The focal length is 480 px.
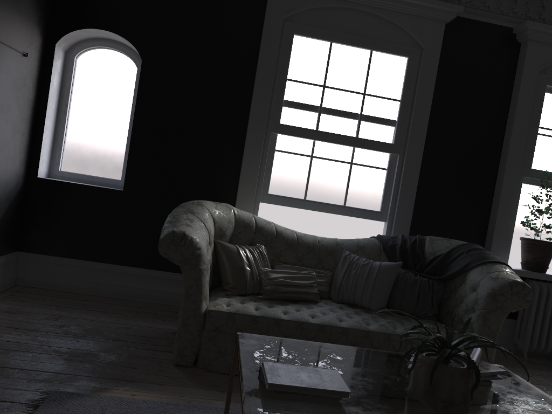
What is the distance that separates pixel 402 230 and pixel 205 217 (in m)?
2.25

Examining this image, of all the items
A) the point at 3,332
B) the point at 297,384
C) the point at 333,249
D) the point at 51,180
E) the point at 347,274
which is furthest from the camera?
the point at 51,180

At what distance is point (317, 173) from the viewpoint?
196 inches

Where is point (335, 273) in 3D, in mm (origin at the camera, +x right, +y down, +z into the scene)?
(531, 508, 4261)

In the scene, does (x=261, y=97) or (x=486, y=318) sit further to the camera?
(x=261, y=97)

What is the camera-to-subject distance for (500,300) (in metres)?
3.52

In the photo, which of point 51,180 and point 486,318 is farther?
point 51,180

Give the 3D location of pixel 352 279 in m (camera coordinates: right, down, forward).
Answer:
(0.65, 0.54, 4.09)

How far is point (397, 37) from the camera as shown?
16.1ft

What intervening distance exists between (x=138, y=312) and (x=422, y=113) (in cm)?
346

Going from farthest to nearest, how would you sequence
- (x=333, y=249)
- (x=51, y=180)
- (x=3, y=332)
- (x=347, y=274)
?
(x=51, y=180) > (x=333, y=249) > (x=347, y=274) > (x=3, y=332)

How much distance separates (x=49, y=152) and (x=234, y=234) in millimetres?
2261

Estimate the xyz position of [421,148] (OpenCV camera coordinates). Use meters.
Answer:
(1.52, -0.71, 4.98)

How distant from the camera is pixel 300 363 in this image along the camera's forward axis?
2.10 m

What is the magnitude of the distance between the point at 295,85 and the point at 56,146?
2.57 m

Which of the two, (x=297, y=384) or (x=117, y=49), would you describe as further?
(x=117, y=49)

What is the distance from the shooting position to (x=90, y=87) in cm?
504

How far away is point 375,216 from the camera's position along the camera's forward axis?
199 inches

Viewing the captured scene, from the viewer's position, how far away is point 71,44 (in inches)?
193

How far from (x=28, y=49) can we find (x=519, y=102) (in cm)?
487

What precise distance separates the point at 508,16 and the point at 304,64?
89.8 inches

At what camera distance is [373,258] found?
4.40 m

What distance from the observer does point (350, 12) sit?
486cm
